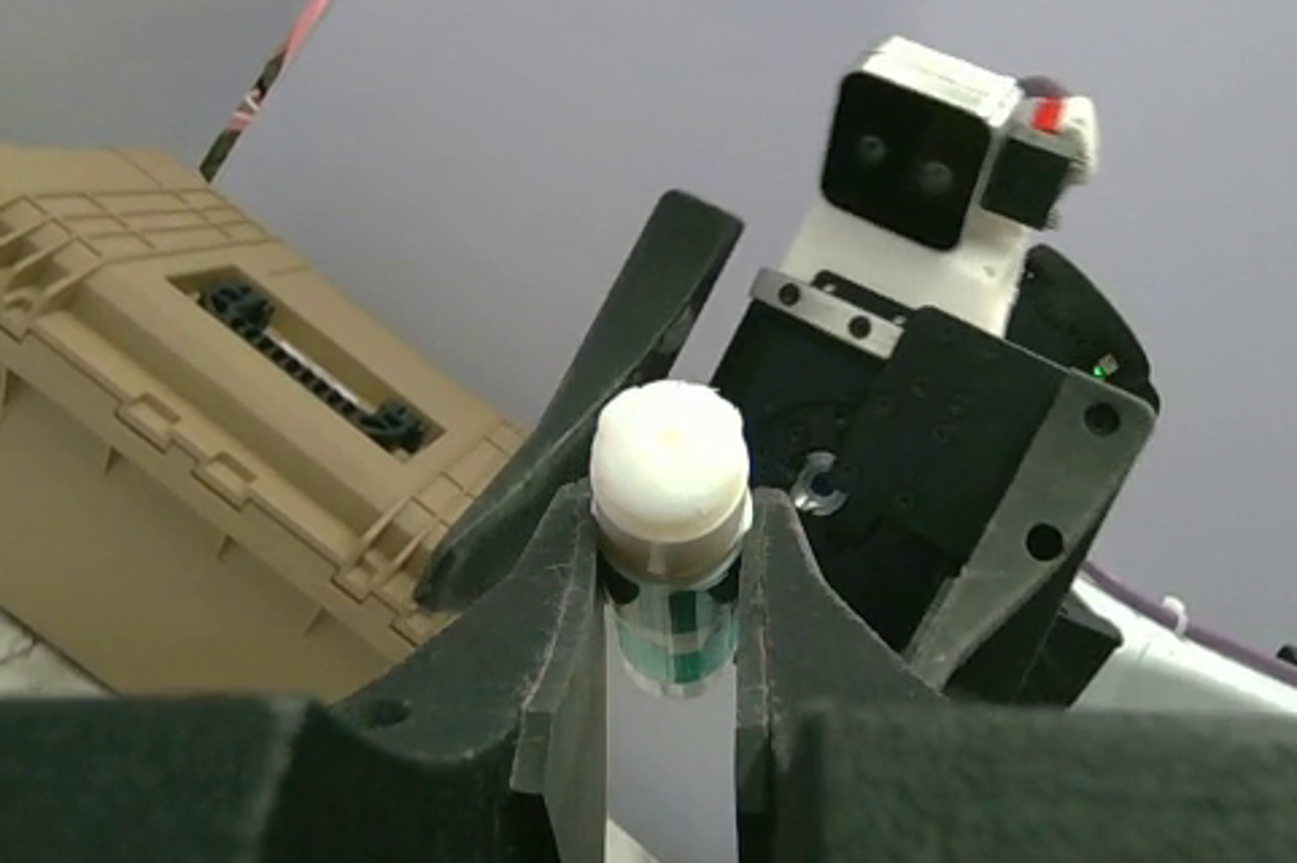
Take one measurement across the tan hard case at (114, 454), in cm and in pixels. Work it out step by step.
Real size: about 27.6 cm
Edges: (6, 607), (270, 236)
Size in the image = sqrt((270 - 6)^2 + (607 - 236)^2) = 455 px
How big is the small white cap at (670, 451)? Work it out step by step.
Real size: about 1.8 cm
Edges: (670, 381), (670, 543)
Size in the image = 543 - 381 = 162 px
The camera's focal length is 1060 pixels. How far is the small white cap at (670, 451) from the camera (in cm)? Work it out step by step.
Depth = focal length * real size / size in the image = 1060 * 1.8 / 162 = 11.8 cm
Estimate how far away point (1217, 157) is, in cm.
72.9
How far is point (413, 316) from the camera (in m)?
0.860
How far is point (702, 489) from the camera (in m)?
0.113
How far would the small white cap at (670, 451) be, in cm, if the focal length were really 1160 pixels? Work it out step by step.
Depth = focal length * real size / size in the image = 1160 * 1.8 / 162 = 12.9 cm
